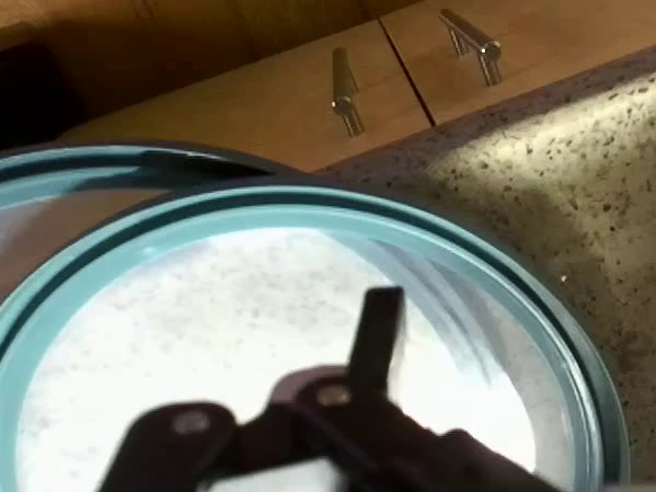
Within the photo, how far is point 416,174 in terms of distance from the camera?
30.3 cm

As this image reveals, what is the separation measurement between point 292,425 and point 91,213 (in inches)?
8.09

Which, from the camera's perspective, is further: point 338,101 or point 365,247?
point 338,101

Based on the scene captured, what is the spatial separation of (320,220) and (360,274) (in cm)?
3.6

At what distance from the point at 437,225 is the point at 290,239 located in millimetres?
58

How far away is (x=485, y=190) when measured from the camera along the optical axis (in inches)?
11.98

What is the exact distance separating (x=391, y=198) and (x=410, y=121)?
21.8cm

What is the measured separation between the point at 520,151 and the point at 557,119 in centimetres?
1.9

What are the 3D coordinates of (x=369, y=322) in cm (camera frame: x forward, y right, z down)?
(14.0, 0.7, 1.3)

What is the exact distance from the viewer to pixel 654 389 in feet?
1.105

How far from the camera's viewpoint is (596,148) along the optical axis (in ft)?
0.979

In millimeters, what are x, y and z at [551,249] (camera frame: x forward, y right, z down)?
(313, 89, 1)

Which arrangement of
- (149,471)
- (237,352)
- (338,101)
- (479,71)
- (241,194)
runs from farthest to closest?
(479,71) > (338,101) > (237,352) > (241,194) > (149,471)

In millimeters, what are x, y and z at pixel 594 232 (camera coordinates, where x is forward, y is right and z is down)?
(310, 106, -5)

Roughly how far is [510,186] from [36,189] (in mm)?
167

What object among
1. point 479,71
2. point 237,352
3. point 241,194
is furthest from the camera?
point 479,71

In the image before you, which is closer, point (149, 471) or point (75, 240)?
point (149, 471)

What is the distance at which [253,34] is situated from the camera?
3.651 ft

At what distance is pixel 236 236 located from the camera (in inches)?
12.19

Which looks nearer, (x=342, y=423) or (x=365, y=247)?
(x=342, y=423)

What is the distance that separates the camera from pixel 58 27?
1.118m

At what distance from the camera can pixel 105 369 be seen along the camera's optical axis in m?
0.329

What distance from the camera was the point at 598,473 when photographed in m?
0.313
